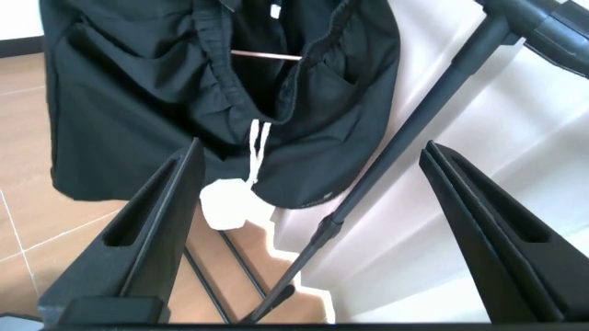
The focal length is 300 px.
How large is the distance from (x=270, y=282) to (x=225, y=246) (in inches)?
8.82

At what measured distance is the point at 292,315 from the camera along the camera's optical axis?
3.831 ft

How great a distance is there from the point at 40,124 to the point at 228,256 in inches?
41.60

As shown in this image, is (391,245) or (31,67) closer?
(391,245)

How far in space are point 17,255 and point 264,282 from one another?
86.2 cm

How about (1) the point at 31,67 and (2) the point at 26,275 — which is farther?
(1) the point at 31,67

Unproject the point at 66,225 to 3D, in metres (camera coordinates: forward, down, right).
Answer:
(1.114, 0.228, -0.849)

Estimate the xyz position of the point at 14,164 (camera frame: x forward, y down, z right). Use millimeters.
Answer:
(1196, -6, -1126)

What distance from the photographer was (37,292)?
96.3 centimetres

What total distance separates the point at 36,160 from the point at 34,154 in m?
0.037

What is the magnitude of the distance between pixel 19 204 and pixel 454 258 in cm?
147.6

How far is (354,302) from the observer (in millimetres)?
1152

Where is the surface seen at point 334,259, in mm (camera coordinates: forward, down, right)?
(1086, 344, 159)

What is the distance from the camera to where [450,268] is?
0.737 meters

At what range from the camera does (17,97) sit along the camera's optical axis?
4.517 feet

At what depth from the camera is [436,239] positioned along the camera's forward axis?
72.3 cm

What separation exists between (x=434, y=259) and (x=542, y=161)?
0.389m

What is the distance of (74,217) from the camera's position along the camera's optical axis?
113.9 centimetres

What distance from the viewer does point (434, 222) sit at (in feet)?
2.304

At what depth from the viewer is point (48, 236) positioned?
1.072 meters
